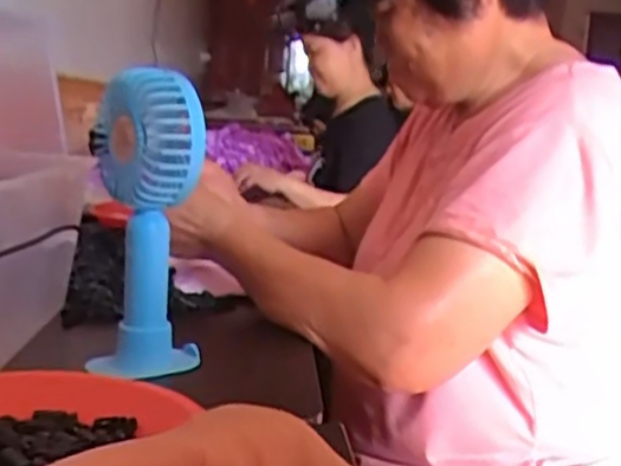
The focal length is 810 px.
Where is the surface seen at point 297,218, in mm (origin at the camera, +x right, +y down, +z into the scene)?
(-18, -20, 1098)

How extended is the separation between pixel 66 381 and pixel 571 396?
0.521 meters

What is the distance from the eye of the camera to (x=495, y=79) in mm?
888

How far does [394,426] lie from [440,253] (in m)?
0.215

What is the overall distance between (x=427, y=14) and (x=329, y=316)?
34.9cm

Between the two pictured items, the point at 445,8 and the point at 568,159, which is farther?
the point at 445,8

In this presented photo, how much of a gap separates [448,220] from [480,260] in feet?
0.153

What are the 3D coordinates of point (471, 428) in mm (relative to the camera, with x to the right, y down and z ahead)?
(158, 192, 798)

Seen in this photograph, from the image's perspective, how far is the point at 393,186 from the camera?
0.988 m

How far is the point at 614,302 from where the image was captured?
82.1 centimetres

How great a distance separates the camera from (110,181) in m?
0.614

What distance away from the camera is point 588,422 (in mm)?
815

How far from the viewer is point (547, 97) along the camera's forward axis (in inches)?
30.86

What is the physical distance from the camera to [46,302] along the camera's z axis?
79.3cm

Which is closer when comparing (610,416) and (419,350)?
(419,350)

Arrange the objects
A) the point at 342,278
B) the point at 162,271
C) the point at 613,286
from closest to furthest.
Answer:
the point at 162,271
the point at 342,278
the point at 613,286

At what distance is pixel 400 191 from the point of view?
966 mm

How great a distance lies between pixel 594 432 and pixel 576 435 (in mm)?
23

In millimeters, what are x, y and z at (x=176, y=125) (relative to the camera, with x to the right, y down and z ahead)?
(-93, -74, 566)

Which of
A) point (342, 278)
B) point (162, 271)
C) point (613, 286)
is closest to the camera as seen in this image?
point (162, 271)

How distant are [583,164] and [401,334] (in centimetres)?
23.1

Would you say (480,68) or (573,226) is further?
(480,68)

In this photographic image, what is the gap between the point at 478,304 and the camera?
0.699 metres
